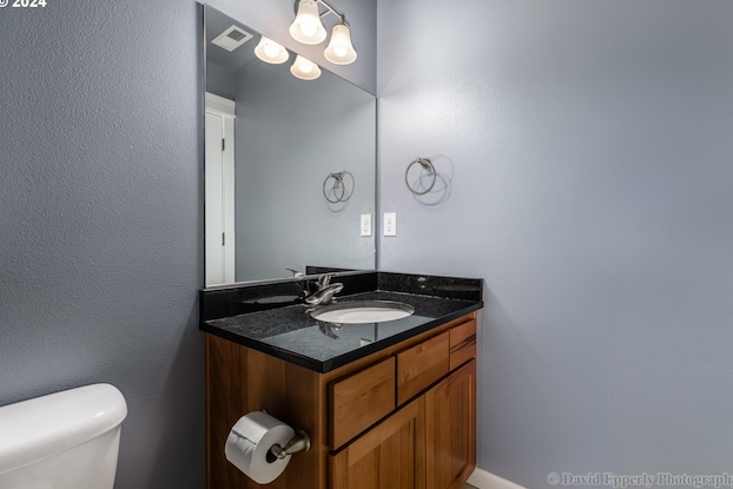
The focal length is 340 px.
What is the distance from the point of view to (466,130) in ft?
4.98

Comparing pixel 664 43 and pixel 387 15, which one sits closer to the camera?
pixel 664 43

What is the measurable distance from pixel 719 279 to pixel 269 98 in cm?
170

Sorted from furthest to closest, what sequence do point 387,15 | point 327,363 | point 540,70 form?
point 387,15, point 540,70, point 327,363

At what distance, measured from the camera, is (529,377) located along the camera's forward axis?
1.37m

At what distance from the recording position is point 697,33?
3.49ft

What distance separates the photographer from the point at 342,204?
172cm

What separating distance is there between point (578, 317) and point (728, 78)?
0.88 m

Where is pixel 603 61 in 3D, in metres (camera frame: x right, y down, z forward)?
(0.87, -0.67, 1.21)

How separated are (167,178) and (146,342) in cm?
50

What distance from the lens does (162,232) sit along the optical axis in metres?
1.04

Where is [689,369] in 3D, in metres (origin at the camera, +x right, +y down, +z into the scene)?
(1.05, 0.41, 1.08)

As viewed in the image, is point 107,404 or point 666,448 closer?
point 107,404

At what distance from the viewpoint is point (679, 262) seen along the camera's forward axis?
1.09m

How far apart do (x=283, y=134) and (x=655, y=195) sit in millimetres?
1423

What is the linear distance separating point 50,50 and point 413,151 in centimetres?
132

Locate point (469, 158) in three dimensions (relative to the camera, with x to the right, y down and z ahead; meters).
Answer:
(0.46, -0.39, 1.50)

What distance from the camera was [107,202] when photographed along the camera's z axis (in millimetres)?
939

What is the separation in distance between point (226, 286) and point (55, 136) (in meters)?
0.61

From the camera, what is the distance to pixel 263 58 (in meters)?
1.33

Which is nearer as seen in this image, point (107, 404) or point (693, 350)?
point (107, 404)

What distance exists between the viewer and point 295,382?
2.81 ft

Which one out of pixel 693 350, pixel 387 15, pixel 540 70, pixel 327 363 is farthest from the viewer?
pixel 387 15
